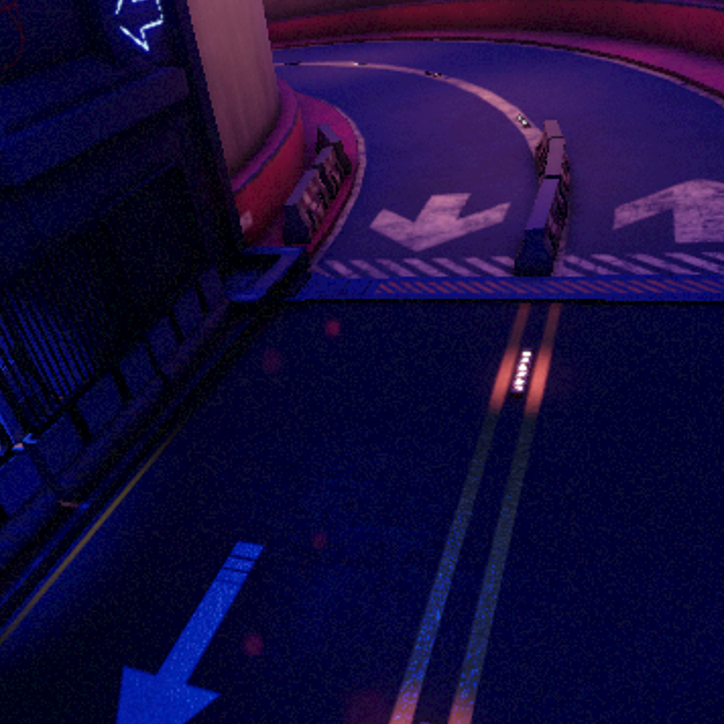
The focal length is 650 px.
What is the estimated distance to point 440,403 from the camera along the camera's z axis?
9.37 m

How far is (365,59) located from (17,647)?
116 feet

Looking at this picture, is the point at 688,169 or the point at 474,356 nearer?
the point at 474,356

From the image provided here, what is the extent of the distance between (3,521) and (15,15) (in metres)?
6.74

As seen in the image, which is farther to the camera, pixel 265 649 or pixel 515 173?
pixel 515 173

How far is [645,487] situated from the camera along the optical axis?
24.5 ft

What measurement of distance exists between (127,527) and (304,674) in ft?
11.0

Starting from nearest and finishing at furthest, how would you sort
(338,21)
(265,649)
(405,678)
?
(405,678)
(265,649)
(338,21)

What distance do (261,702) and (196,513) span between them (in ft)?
9.64

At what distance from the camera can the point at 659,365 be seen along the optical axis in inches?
373

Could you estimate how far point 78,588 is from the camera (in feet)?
23.2

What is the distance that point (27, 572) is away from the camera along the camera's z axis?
713 centimetres

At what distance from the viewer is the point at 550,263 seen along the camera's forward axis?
12.2 meters

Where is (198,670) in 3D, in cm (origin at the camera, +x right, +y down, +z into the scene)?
(-163, 307, 596)

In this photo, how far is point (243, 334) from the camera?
11813 mm

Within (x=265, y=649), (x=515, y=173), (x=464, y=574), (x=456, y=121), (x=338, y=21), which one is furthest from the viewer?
(x=338, y=21)

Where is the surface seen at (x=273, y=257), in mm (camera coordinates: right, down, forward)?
(-1926, -2095, 14110)

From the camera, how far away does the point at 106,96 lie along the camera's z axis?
9953mm

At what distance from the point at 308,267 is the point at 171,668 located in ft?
31.6

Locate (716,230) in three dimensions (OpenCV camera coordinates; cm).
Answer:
(628, -219, 1289)

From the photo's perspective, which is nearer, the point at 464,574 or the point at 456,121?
the point at 464,574

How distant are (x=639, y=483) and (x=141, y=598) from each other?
19.0ft

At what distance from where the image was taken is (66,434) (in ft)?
26.8
